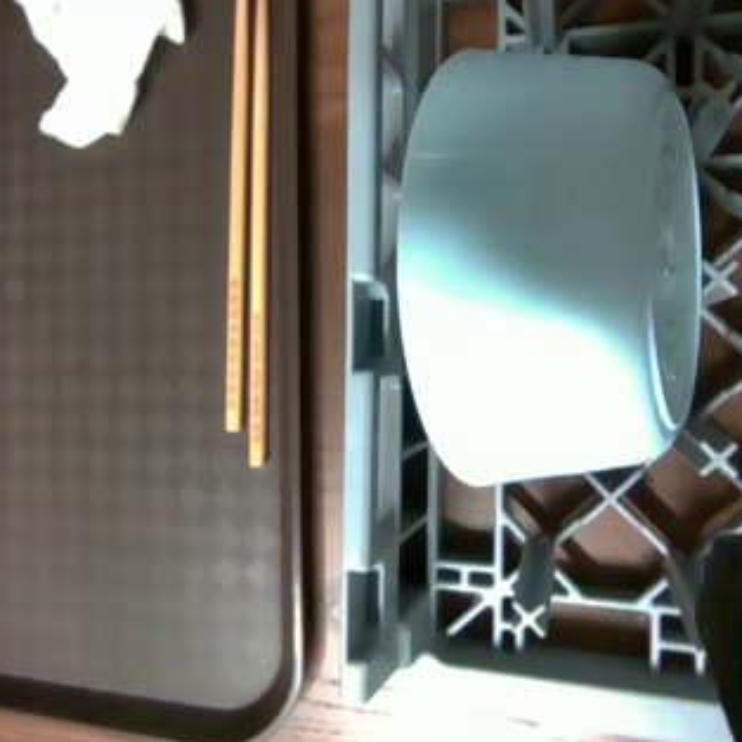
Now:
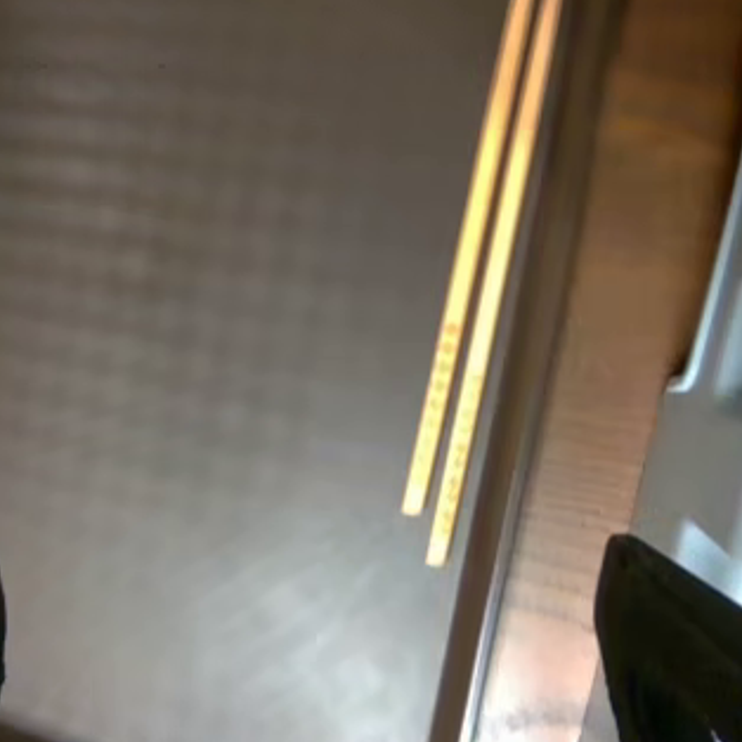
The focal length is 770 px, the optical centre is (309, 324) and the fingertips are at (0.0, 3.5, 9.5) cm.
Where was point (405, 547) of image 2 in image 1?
[233, 458]
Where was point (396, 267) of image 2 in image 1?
[192, 249]
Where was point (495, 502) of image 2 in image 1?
[289, 409]
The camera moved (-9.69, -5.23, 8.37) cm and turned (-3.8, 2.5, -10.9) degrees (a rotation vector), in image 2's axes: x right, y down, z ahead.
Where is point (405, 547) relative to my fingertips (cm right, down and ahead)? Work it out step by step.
In image 1: (233, 458)
Lens distortion: small
Corrected for the turn = (233, 458) rotated by (3.8, -2.5, 10.9) degrees = (181, 387)
Shift in x = 181 − 405 = -224 px
Pixels from centre = 181 − 309 = -128 px
Depth = (focal length × move right − pixels from centre × move ahead) ÷ shift = (770 × (-9.69) − (-128) × 8.37) ÷ (-224) = (-7461.3 − (-1071.36)) ÷ (-224) = -6389.94 ÷ (-224) = 28.5 cm
Right of the camera = (x − centre x) × depth ÷ focal length = (405 − 309) × 28.5 ÷ 770 = 3.6 cm
Down from the camera = (y − centre y) × depth ÷ focal length = (547 − 324) × 28.5 ÷ 770 = 8.3 cm
From the fingertips = (right, down, depth) − fingertips = (3.6, 8.3, 28.5) − (0.0, 3.5, 9.5) = (3.6, 4.8, 19.0) cm
Between the fingers? no
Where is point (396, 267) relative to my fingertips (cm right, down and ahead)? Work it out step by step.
In image 1: (192, 249)
Lens distortion: small
Corrected for the turn = (192, 249) rotated by (3.8, -2.5, 10.9) degrees = (178, 172)
Shift in x = 178 − 396 = -218 px
Pixels from centre = 178 − 309 = -131 px
Depth = (focal length × move right − pixels from centre × move ahead) ÷ shift = (770 × (-9.69) − (-131) × 8.37) ÷ (-218) = (-7461.3 − (-1096.47)) ÷ (-218) = -6364.83 ÷ (-218) = 29.2 cm
Right of the camera = (x − centre x) × depth ÷ focal length = (396 − 309) × 29.2 ÷ 770 = 3.3 cm
Down from the camera = (y − centre y) × depth ÷ focal length = (267 − 324) × 29.2 ÷ 770 = -2.2 cm
From the fingertips = (right, down, depth) − fingertips = (3.3, -2.2, 29.2) − (0.0, 3.5, 9.5) = (3.3, -5.7, 19.7) cm
Between the fingers? no
